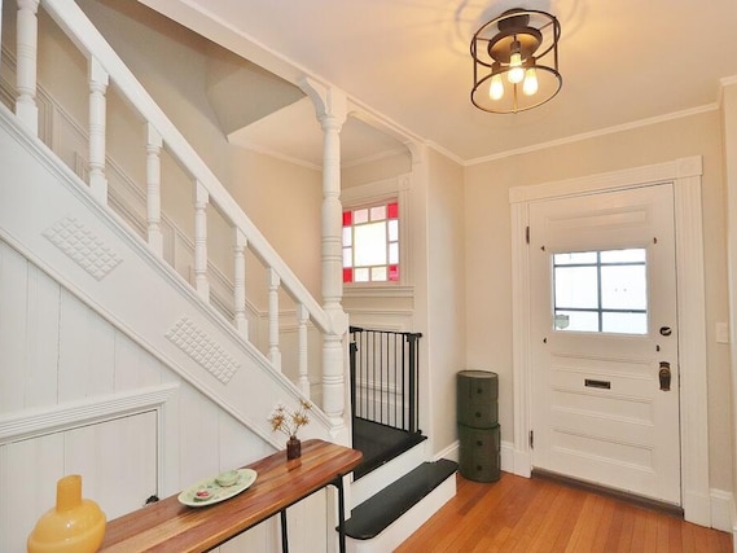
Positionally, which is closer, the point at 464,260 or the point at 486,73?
the point at 486,73

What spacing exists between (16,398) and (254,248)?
969 millimetres

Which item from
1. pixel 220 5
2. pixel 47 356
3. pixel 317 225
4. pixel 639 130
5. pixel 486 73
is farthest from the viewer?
pixel 317 225

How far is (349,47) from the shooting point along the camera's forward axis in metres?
1.87

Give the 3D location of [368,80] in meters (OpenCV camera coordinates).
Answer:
(0.00, -1.11, 2.17)

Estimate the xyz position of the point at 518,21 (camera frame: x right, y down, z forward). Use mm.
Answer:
(659, -1114, 1640)

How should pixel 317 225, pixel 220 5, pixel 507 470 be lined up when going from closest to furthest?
pixel 220 5 → pixel 507 470 → pixel 317 225

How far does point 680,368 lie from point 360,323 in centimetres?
239

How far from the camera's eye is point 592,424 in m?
2.77

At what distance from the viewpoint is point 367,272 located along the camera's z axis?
3531 mm

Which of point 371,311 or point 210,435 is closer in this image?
point 210,435

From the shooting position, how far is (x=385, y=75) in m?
2.11

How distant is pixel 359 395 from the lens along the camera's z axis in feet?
11.6

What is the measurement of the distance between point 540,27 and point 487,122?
3.20ft

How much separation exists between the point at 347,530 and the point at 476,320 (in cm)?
192

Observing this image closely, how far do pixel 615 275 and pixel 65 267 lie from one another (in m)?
3.12

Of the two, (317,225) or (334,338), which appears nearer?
(334,338)

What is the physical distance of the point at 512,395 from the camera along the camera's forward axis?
10.2ft

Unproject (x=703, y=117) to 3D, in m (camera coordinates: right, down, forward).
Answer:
(2.19, -1.04, 2.40)

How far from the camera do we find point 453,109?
249 centimetres

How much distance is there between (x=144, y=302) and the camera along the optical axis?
1.46 m

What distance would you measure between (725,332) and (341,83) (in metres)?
2.80

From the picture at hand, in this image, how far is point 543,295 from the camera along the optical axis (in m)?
2.99
